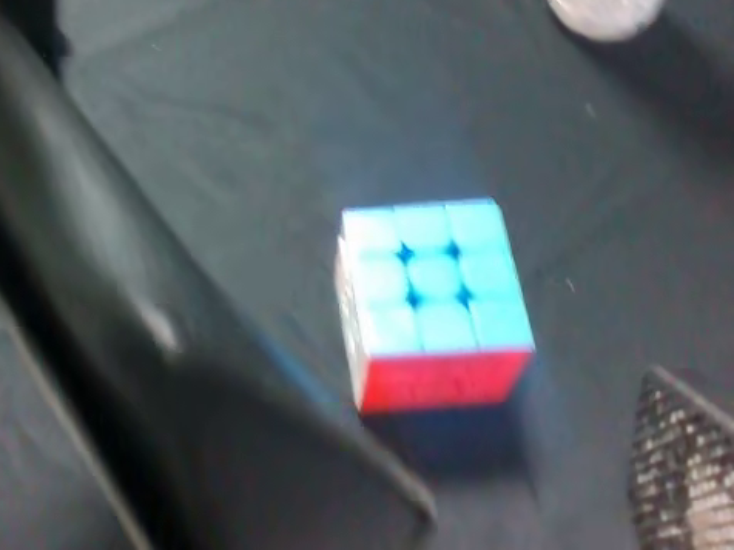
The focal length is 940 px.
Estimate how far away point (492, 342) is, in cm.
30.4
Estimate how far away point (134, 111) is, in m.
0.410
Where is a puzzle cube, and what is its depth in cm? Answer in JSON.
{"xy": [437, 330], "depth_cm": 30.6}
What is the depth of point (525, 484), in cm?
33.6
